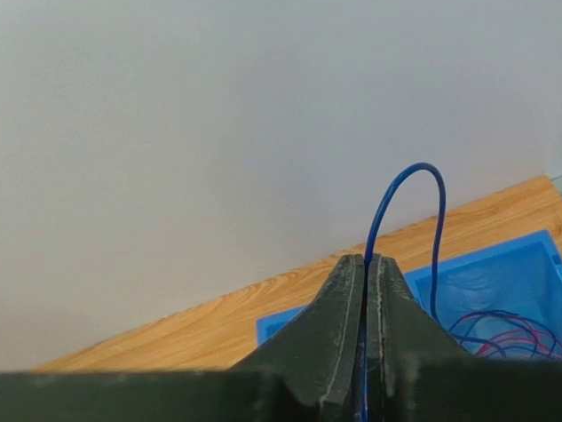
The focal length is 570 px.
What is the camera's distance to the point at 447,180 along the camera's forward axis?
27.00 inches

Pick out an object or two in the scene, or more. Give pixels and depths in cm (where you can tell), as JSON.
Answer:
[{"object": "bins", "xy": [496, 282], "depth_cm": 57.8}, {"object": "blue cable", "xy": [410, 169]}]

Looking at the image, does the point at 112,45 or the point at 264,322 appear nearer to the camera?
the point at 112,45

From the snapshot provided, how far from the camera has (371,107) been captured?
0.583 m

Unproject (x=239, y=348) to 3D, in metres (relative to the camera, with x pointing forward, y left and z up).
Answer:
(0.715, 0.048, -0.168)

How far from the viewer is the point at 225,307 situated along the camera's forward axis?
29.90 inches

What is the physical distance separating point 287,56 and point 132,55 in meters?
0.132

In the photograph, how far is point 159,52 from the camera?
1.653 ft

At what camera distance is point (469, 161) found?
668 millimetres

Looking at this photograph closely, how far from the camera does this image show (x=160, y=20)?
484 millimetres

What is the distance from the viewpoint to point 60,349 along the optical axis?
2.602 ft

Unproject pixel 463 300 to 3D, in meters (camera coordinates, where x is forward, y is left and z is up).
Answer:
(0.597, -0.198, -0.097)

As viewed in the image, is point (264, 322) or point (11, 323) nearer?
point (264, 322)

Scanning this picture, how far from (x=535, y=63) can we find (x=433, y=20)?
14.0 cm

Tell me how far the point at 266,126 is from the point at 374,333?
0.499 m

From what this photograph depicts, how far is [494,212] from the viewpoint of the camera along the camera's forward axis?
0.703 m

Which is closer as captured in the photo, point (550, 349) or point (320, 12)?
point (320, 12)

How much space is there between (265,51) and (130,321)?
1.388 ft
